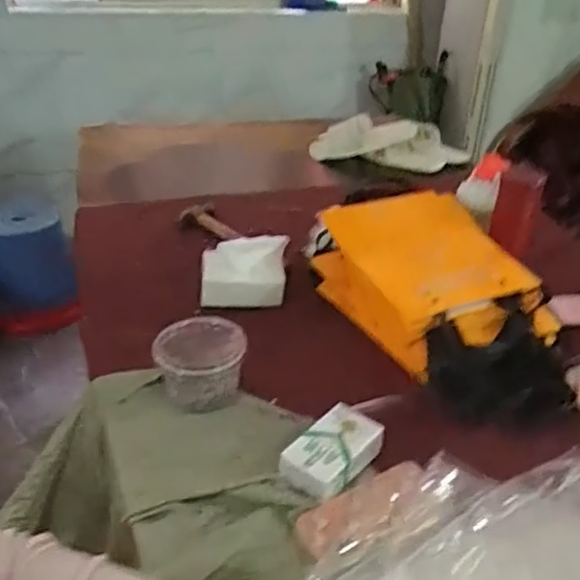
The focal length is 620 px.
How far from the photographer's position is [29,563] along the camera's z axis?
14.02 inches

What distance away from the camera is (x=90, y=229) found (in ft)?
3.95

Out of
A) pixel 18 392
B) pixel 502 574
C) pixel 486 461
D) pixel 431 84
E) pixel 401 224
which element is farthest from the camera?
pixel 431 84

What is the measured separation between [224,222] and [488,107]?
53.93 inches

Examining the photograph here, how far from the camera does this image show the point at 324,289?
0.98m

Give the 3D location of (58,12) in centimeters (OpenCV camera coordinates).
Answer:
(-66.1, -79.2, 177.5)

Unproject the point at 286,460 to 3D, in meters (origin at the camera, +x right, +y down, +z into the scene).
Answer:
(-0.004, 0.183, 0.664)

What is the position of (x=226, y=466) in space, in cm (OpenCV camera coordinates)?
(-7.1, 19.8, 69.5)

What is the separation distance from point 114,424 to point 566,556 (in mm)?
505

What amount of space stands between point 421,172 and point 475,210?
0.43 metres

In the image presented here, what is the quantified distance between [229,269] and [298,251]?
0.20 metres

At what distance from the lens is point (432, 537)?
1.836 ft

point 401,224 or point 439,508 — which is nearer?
point 439,508

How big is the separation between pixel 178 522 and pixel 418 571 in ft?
0.81

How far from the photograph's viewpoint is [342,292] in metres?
0.99

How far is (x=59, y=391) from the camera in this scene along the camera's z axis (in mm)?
1698

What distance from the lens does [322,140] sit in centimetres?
155.5

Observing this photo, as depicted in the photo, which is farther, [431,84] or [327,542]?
[431,84]

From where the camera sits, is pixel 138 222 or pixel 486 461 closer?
pixel 486 461

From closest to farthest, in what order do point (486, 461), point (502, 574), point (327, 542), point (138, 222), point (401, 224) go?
point (502, 574)
point (327, 542)
point (486, 461)
point (401, 224)
point (138, 222)

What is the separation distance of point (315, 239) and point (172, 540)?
22.27 inches

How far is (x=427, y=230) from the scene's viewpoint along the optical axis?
0.92 metres

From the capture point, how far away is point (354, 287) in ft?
3.20
